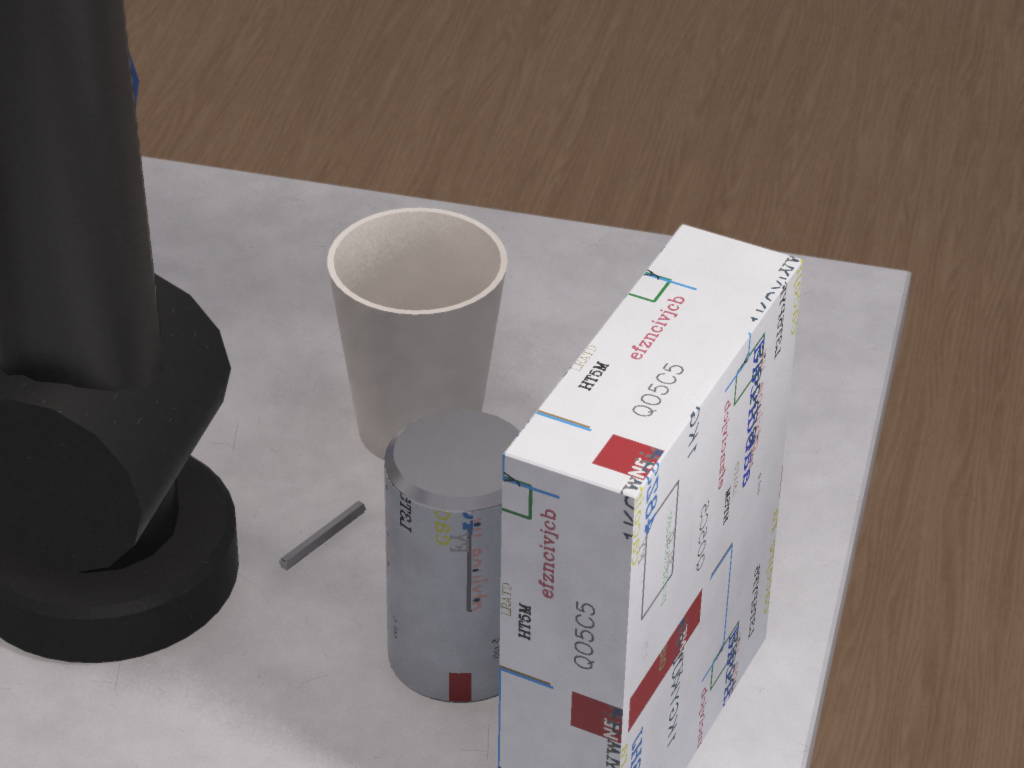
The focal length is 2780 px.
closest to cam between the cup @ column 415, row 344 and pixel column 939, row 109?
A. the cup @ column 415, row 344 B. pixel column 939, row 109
A. the cup @ column 415, row 344
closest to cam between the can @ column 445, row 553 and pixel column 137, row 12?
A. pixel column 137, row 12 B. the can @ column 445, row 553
B. the can @ column 445, row 553
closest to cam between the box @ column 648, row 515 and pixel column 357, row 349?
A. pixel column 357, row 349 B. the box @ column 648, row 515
B. the box @ column 648, row 515
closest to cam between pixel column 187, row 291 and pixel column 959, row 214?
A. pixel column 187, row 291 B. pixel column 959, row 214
A. pixel column 187, row 291
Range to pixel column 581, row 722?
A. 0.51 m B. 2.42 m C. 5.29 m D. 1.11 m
D. 1.11 m
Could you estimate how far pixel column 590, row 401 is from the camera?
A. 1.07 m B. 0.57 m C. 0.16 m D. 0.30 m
A. 1.07 m
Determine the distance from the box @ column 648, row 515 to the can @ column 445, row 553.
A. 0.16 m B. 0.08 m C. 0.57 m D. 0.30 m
A. 0.16 m
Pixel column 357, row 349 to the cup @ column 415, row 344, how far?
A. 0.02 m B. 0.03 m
B. 0.03 m
